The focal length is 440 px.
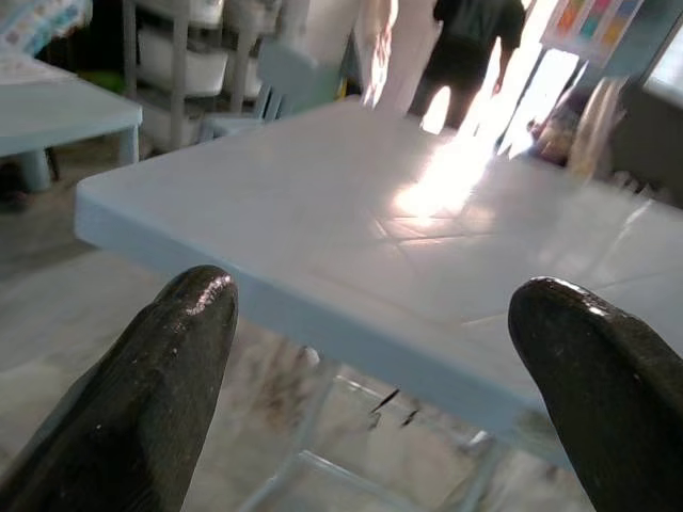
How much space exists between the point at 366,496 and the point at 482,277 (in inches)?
30.80

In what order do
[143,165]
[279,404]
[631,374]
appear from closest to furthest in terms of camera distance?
[631,374] → [143,165] → [279,404]

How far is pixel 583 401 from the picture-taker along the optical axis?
0.252 feet

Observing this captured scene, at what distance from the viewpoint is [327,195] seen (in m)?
0.444

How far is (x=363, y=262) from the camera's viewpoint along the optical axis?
1.138 ft

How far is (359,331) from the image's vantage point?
0.288 meters

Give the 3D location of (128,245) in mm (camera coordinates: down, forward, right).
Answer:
(-5, 327, -165)

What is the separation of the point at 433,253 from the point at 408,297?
0.089 m

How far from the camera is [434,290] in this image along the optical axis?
1.109 ft

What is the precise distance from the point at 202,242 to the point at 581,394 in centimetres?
27.6

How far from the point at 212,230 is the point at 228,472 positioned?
31.00 inches

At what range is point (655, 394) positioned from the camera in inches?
2.57

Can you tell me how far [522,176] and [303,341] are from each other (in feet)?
1.934

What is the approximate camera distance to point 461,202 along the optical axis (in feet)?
1.786

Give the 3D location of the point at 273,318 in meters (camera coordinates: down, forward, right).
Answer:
(0.046, 0.306, -0.051)

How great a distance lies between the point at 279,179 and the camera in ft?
1.469

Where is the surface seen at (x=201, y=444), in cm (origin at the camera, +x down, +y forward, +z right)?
(3.6, 8.1, -2.7)

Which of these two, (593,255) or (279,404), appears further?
(279,404)

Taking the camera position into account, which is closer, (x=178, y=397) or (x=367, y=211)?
(x=178, y=397)

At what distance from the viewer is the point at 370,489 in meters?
0.833

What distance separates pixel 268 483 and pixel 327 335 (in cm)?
68.6

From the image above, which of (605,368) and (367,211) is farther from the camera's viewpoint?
(367,211)

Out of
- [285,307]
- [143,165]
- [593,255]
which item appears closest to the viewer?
[285,307]
